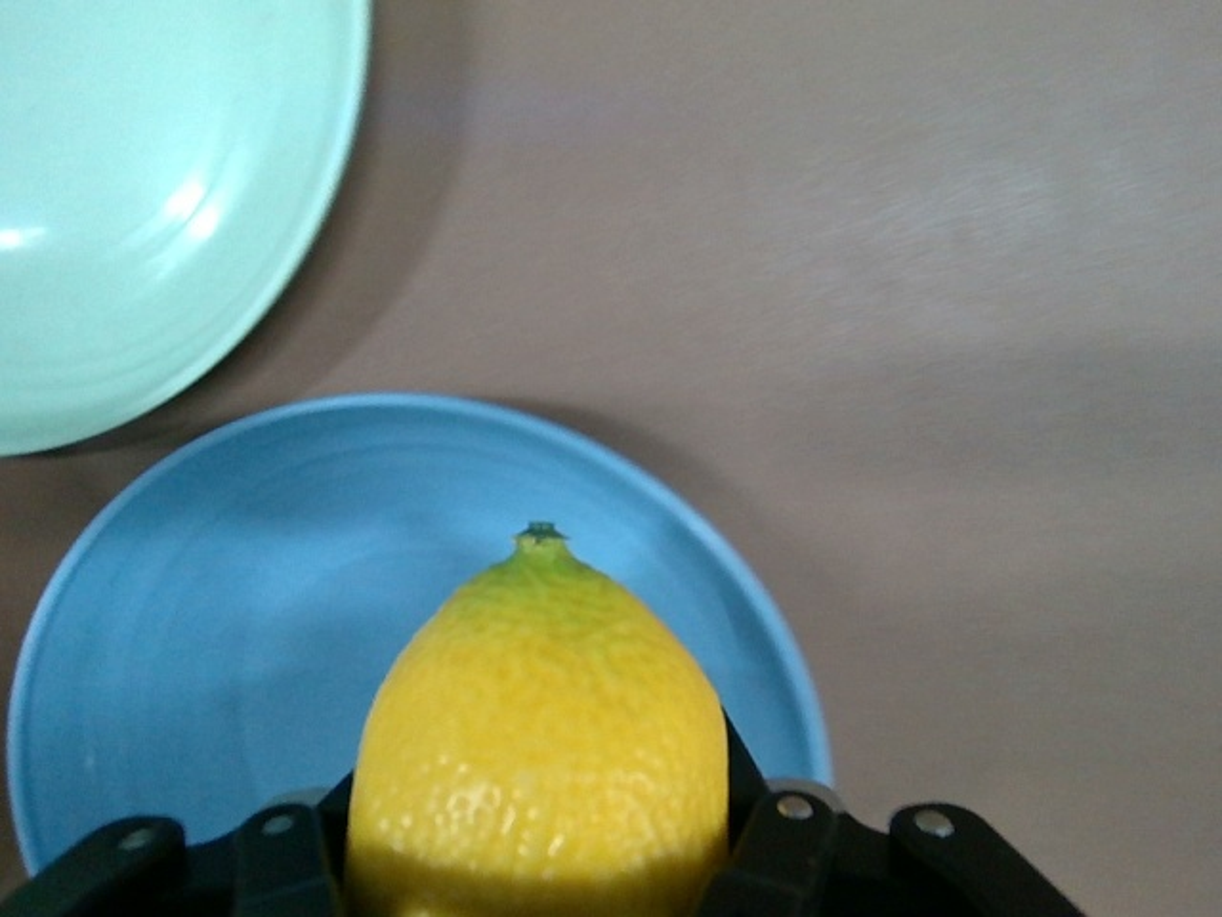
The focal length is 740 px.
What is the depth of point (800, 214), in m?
0.177
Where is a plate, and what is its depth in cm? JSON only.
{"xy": [176, 132], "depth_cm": 18.3}
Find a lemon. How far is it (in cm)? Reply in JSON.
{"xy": [541, 772], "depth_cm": 9.5}
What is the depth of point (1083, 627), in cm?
18.7
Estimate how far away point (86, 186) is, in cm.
18.7
